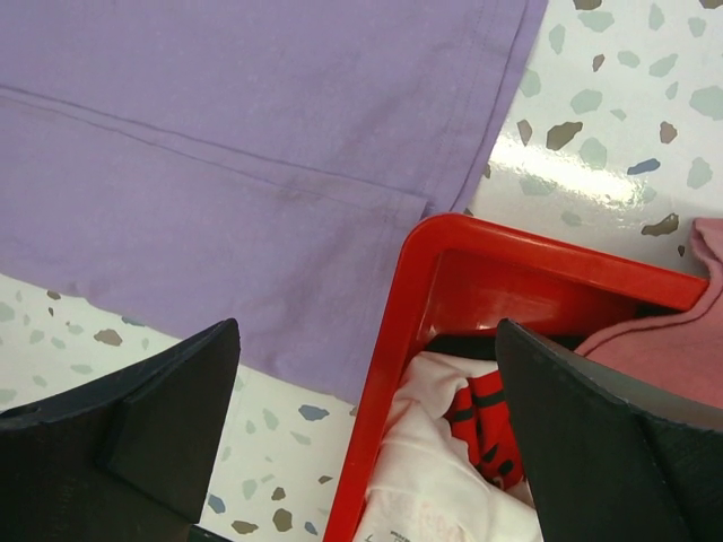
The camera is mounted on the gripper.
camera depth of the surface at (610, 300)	243 millimetres
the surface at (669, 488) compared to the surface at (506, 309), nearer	the surface at (669, 488)
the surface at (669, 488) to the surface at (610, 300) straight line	201 millimetres
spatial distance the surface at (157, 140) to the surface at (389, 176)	143 millimetres
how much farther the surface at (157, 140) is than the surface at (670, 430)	204 millimetres
